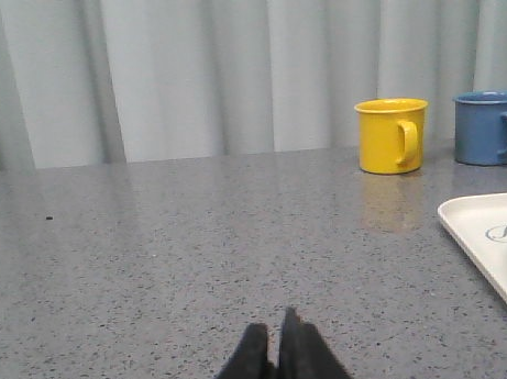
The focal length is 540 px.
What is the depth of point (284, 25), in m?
0.654
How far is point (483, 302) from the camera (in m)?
0.310
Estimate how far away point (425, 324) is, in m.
0.292
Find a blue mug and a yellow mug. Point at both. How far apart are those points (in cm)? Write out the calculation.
Blue mug: pixel (488, 115), depth ≈ 54.5 cm
Yellow mug: pixel (390, 123), depth ≈ 54.0 cm
Offset in the image plane ≈ 9.9 cm
Depth offset = 54.5 - 54.0 = 0.5 cm
Straight-line distance = sqrt(offset in the image plane^2 + depth offset^2) = sqrt(9.9^2 + 0.5^2) = 9.9 cm
